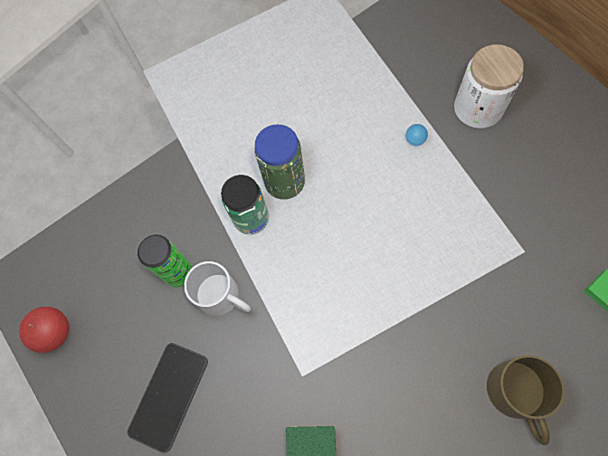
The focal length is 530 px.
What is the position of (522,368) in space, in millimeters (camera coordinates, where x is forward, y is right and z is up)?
(828, 338, -218)

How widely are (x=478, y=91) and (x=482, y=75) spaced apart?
0.029 m

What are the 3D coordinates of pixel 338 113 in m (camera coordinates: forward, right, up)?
(1.006, 0.066, 0.219)

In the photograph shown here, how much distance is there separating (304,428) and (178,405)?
0.206m

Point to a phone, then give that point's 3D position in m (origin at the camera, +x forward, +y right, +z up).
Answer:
(167, 397), at (0.839, -0.219, -0.272)

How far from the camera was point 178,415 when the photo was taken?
0.829m

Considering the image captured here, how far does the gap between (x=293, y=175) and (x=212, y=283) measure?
0.767ft

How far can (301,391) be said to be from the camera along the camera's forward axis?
83.9 cm

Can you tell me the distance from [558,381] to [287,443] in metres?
0.401

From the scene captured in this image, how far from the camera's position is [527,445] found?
31.29 inches

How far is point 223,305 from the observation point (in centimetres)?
84.4

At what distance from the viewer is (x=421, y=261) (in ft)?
2.950

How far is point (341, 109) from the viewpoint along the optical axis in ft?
3.309

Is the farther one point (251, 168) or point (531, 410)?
point (251, 168)

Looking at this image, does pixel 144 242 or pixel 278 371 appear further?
pixel 278 371

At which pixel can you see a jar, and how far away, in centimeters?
[244,204], 82.2 centimeters

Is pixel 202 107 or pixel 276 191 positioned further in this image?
pixel 202 107

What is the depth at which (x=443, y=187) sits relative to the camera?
3.091 feet

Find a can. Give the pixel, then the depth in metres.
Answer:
(164, 260), 0.787 metres

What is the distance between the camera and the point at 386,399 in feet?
2.716
